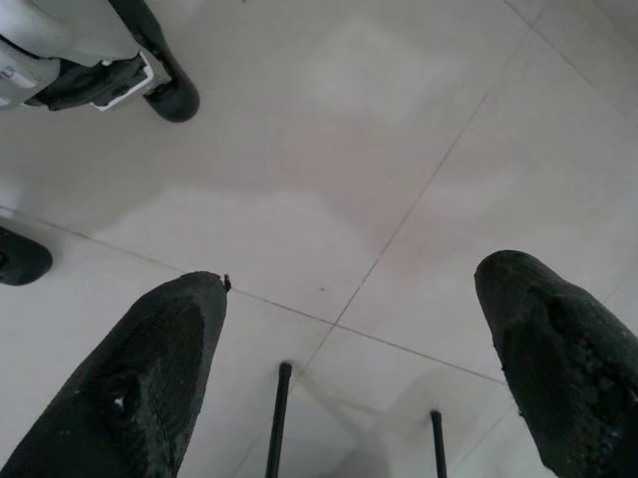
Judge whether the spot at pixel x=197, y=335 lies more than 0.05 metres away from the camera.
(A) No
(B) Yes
(B)
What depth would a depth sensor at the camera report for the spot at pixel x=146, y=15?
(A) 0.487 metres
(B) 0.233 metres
(A)
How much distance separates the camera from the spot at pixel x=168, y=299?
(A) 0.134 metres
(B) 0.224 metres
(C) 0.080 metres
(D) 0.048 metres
(C)
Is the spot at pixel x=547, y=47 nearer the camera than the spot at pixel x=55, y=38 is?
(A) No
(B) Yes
(A)
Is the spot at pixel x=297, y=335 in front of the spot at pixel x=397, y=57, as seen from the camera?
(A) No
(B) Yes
(A)
